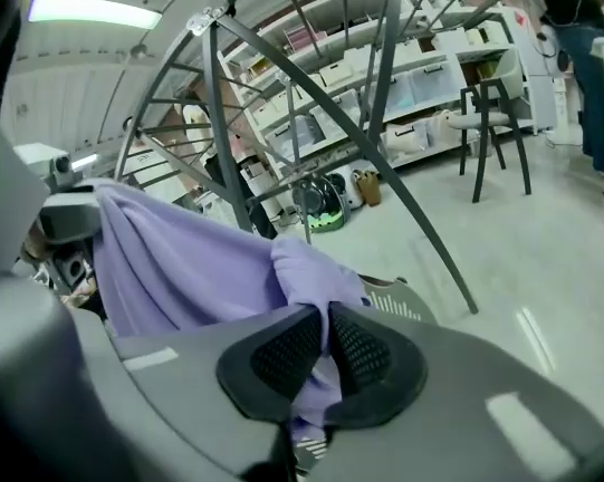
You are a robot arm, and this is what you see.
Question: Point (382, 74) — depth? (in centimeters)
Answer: 15.2 cm, roughly.

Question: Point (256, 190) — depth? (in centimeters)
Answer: 198.6 cm, roughly.

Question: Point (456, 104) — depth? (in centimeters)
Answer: 81.8 cm, roughly.

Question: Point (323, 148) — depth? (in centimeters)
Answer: 144.1 cm, roughly.

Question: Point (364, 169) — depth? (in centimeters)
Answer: 131.8 cm, roughly.

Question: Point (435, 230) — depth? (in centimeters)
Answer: 67.6 cm, roughly.

